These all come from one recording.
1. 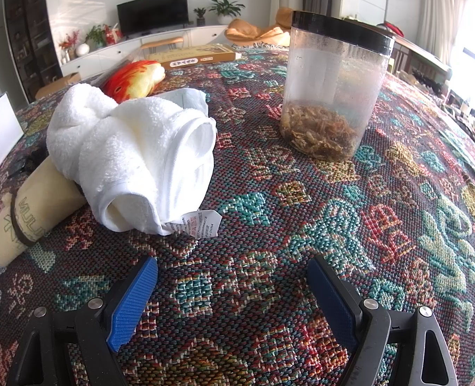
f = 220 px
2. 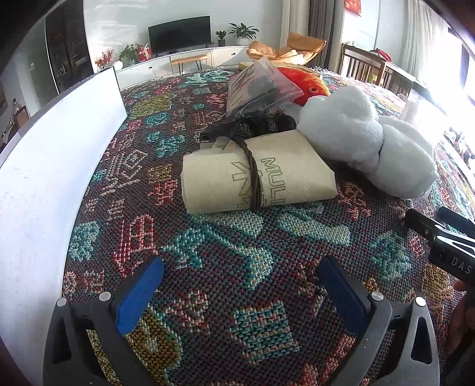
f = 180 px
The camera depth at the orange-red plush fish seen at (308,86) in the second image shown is eighteen centimetres.
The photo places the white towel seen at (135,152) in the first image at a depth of nine centimetres.
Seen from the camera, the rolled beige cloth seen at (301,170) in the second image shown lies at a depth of twelve centimetres.
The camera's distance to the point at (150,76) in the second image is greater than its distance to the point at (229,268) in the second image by one hundred seventy-five centimetres.
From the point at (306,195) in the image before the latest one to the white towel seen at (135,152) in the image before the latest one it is eleven centimetres.
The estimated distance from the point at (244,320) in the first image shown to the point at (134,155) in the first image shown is nine centimetres.
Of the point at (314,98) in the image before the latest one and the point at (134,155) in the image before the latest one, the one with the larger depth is the point at (314,98) in the image before the latest one.
